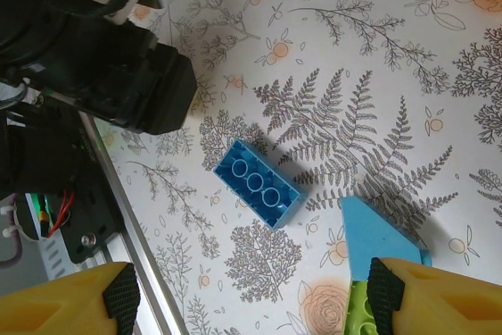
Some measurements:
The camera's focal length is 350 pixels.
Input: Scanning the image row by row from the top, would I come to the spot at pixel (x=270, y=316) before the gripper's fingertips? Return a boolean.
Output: False
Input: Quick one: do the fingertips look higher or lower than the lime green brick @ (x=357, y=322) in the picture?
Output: Higher
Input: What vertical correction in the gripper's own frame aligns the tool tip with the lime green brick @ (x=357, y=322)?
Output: Down by 118 mm
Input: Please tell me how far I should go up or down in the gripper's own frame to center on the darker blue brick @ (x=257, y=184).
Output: Down by 59 mm
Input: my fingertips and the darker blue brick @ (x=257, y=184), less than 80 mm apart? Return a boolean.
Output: False
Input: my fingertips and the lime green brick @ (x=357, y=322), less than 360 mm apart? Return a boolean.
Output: True
